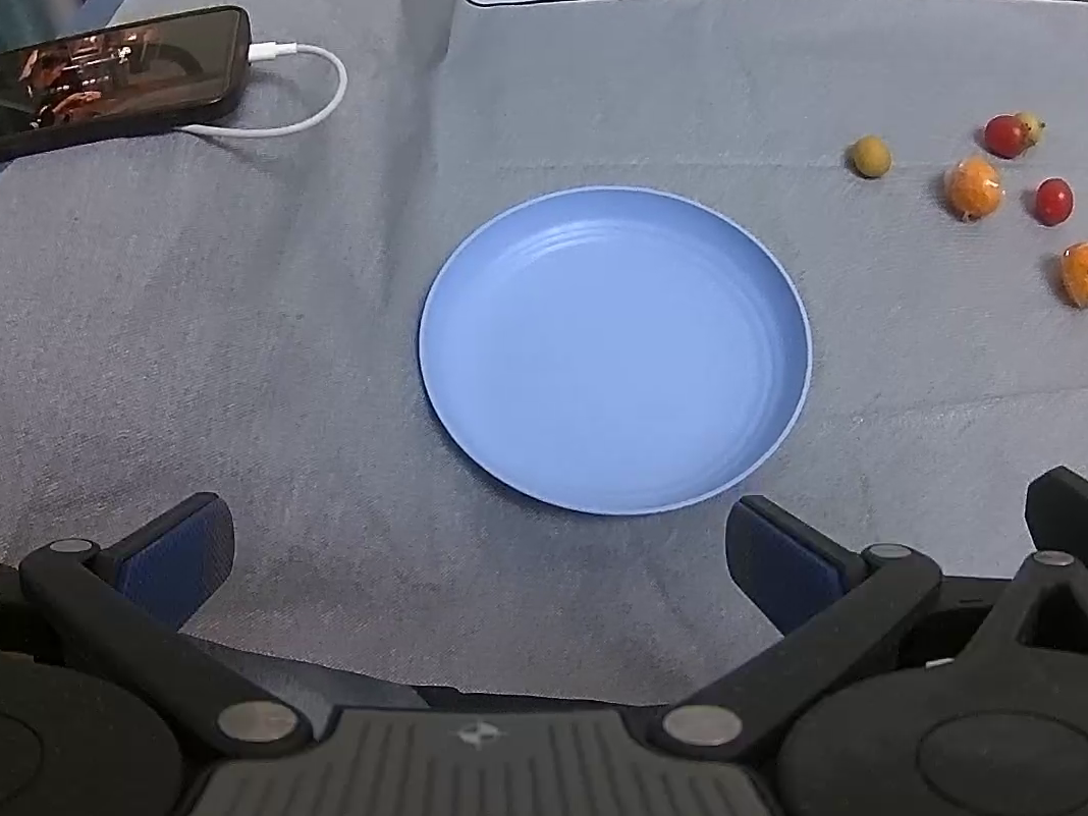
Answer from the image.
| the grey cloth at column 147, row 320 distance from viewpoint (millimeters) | 265 |
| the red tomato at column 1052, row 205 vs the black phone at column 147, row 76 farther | red tomato |
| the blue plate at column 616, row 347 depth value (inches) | 15.5 |
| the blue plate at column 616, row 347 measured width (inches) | 7.8 |
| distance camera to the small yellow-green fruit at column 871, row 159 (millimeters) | 451 |
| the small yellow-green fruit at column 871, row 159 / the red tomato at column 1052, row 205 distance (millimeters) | 138 |
